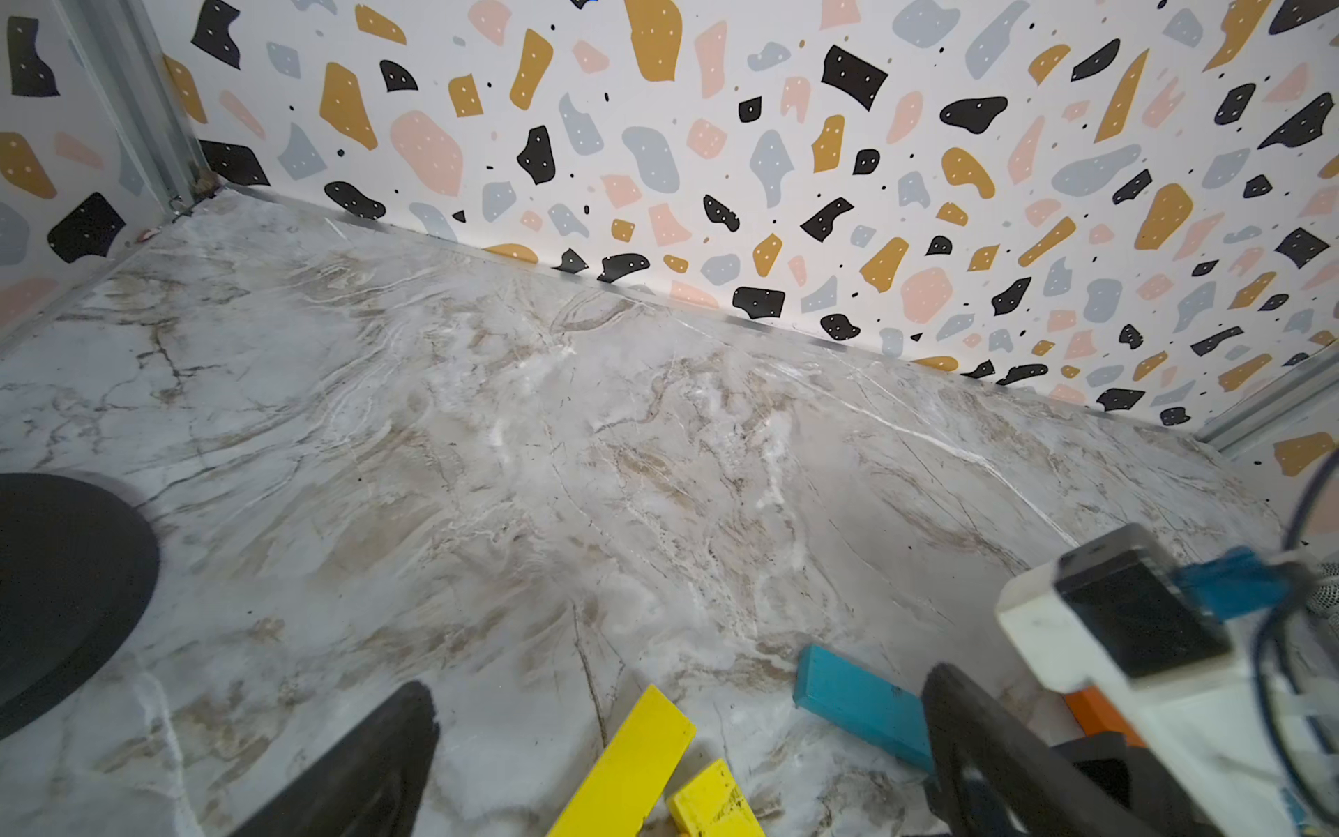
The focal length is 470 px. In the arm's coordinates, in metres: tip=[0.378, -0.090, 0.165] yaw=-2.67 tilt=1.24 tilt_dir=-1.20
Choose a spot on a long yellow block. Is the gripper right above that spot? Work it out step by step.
Long yellow block: at (616, 797)
Spot straight below the gripper: (568, 808)
Offset right in the image ≈ 0.020 m
Offset up in the image ≈ 0.004 m
Image right, in the arm's axes = (cos(yaw), sin(yaw)) = (cos(-2.67), sin(-2.67)) = (-0.891, -0.454)
Image up, in the arm's axes = (-sin(yaw), cos(yaw)) = (0.454, -0.891)
Move = offset right × image right + offset up × image up = 0.020 × (-0.891, -0.454) + 0.004 × (0.454, -0.891) = (-0.016, -0.013) m
Goal = tip + move = (0.378, -0.090) + (-0.016, -0.013) = (0.362, -0.103) m
Distance to move = √((-0.016)² + (-0.013)²) = 0.021 m
Lined up (within 0.02 m)? 0.021 ≥ 0.02, so no
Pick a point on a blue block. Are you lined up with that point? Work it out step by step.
Blue block: at (853, 699)
Spot straight below the gripper: (568, 808)
Offset right in the image ≈ 0.147 m
Offset up in the image ≈ 0.048 m
Image right, in the arm's axes = (cos(yaw), sin(yaw)) = (cos(-2.67), sin(-2.67)) = (-0.891, -0.454)
Image up, in the arm's axes = (-sin(yaw), cos(yaw)) = (0.454, -0.891)
Move = offset right × image right + offset up × image up = 0.147 × (-0.891, -0.454) + 0.048 × (0.454, -0.891) = (-0.109, -0.110) m
Goal = tip + move = (0.378, -0.090) + (-0.109, -0.110) = (0.269, -0.200) m
Distance to move = √((-0.109)² + (-0.110)²) = 0.155 m
Lined up (within 0.02 m)? 0.155 ≥ 0.02, so no
